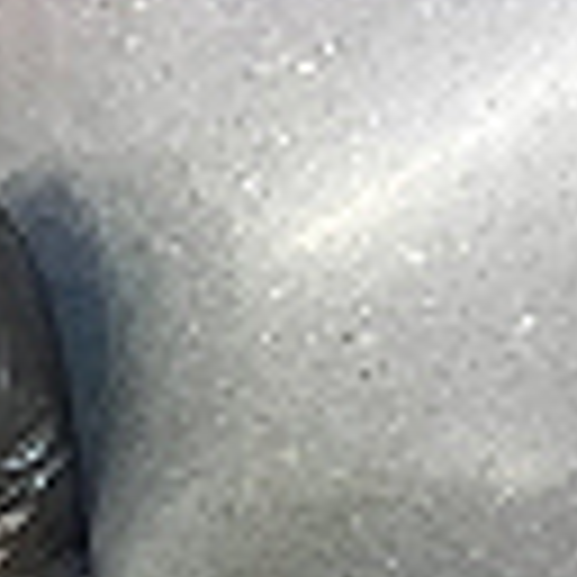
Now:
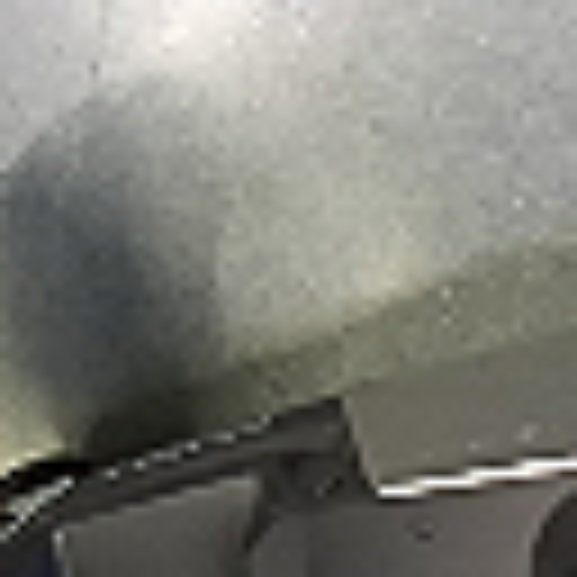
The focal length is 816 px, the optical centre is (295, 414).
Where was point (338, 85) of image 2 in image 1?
[318, 528]
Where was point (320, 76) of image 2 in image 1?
[302, 511]
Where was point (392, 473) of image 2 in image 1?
out of view
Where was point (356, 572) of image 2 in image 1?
out of view
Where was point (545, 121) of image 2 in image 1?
out of view
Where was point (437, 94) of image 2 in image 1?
out of view
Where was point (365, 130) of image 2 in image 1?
out of view
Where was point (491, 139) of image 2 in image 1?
out of view
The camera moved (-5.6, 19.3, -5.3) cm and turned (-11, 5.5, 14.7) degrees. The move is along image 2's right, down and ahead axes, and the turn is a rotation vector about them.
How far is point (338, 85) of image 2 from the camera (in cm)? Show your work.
In image 1: (318, 528)
Lens distortion: small
Corrected for the turn = (318, 528) rotated by (11, -5.5, -14.7) degrees = (248, 373)
Disparity in y = 373 - 85 = 288 px
Pixels from centre = 373 - 414 = -41 px
Depth = (focal length * move down - pixels from centre * move ahead) / disparity = (816 * 19.3 - (-41) * (-5.3)) / 288 = (15748.8 - 217.3) / 288 = 15531.5 / 288 = 53.9 cm
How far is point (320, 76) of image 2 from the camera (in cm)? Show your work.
In image 1: (302, 511)
Lens distortion: small
Corrected for the turn = (302, 511) rotated by (11, -5.5, -14.7) degrees = (229, 361)
Disparity in y = 361 - 76 = 285 px
Pixels from centre = 361 - 414 = -53 px
Depth = (focal length * move down - pixels from centre * move ahead) / disparity = (816 * 19.3 - (-53) * (-5.3)) / 285 = (15748.8 - 280.9) / 285 = 15467.9 / 285 = 54.3 cm
